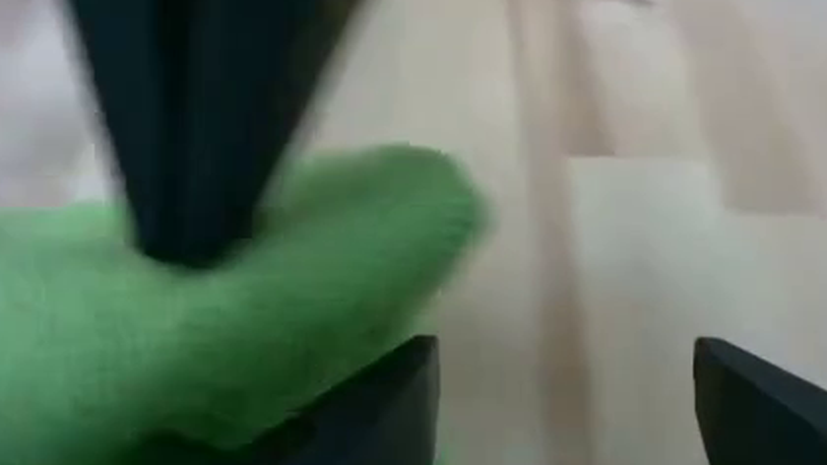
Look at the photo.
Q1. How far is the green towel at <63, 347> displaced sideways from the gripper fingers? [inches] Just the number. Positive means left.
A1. 2.3

